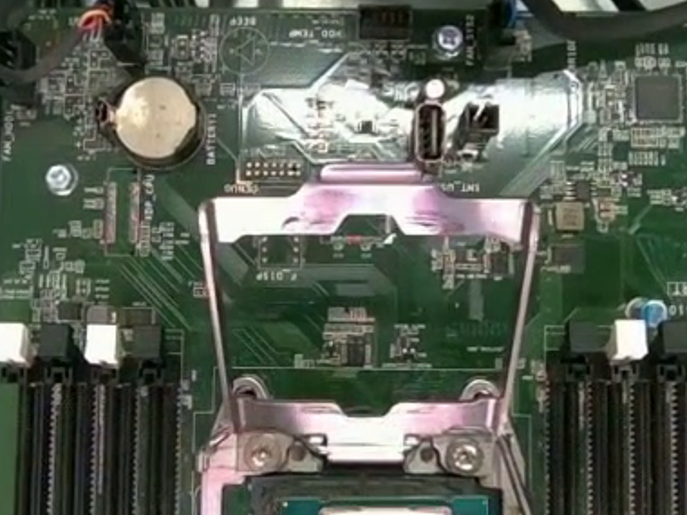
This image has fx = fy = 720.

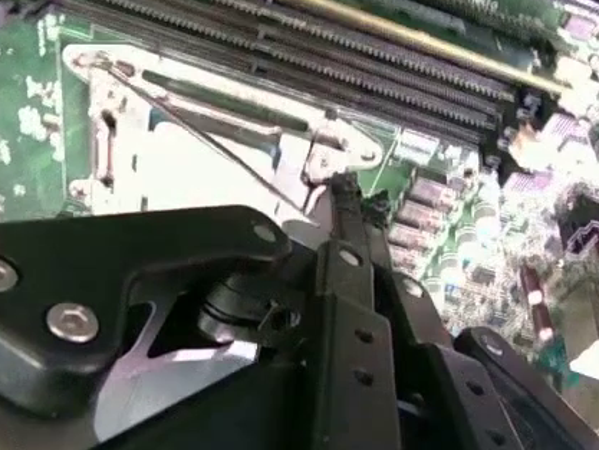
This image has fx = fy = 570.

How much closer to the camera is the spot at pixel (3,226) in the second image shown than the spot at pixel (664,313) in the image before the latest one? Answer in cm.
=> 8.9
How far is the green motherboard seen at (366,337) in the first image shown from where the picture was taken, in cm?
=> 17.1
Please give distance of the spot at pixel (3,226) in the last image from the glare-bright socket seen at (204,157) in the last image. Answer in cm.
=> 10.7
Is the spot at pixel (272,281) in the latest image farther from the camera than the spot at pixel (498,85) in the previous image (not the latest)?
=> no
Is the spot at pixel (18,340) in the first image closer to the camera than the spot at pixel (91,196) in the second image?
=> yes
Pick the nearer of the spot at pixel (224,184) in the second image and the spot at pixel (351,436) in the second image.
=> spot at pixel (351,436) in the second image
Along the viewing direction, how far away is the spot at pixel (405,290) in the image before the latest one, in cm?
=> 17.3
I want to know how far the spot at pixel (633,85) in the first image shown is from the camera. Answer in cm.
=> 17.9
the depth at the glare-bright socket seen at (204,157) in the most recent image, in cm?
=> 18.5
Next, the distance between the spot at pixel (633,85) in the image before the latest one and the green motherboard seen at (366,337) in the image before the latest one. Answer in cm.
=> 9.1
